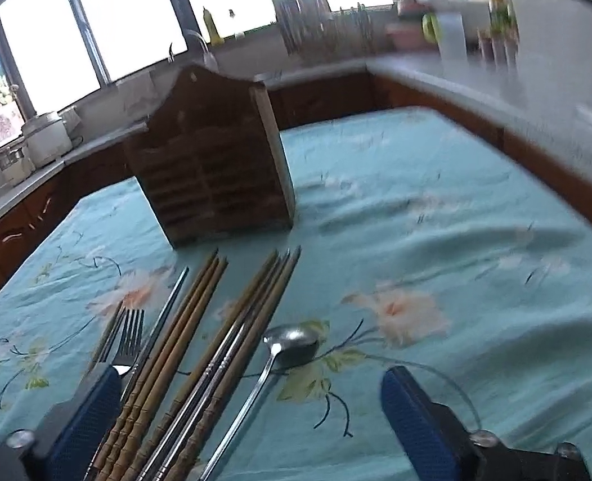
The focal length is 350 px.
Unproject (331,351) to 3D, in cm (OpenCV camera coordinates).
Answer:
(2.2, 6.6, 19.9)

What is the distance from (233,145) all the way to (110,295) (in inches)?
7.50

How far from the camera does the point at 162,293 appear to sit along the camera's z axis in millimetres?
290

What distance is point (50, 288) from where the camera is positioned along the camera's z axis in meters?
0.349

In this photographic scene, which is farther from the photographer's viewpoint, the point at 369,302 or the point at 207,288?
the point at 207,288

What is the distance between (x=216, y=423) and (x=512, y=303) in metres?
0.192

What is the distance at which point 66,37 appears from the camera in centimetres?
154.9

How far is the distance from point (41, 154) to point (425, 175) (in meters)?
1.869

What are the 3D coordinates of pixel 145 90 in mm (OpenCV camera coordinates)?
(-782, -834, 1620)

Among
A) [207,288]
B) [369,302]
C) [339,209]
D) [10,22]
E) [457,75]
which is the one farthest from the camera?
[10,22]

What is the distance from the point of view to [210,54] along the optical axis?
1.511 meters

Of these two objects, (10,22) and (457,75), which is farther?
(10,22)

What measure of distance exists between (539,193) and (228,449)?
0.347 m

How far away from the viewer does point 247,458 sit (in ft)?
0.488

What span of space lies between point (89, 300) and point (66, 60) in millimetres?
2170

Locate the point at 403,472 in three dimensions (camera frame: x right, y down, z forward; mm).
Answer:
(53, 102, 125)

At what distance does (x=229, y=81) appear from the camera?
0.316m

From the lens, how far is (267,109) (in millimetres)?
310

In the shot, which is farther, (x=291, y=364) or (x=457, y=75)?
(x=457, y=75)

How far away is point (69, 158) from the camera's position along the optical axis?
4.375 feet

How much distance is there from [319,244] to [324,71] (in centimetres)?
109.8

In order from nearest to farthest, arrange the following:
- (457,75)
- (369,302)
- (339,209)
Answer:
(369,302), (339,209), (457,75)

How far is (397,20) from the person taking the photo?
1.382m
